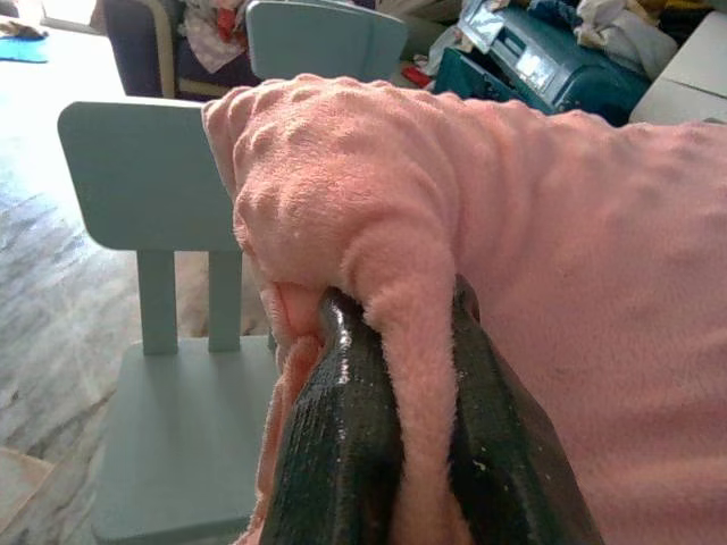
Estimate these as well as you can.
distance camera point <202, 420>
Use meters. 0.603m
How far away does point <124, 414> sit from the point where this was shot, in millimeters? 584mm
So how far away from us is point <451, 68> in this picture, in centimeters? 118.0cm
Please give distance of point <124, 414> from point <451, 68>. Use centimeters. 106.9cm
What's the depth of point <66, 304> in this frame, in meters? 1.092m
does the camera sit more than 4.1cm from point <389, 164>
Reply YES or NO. YES
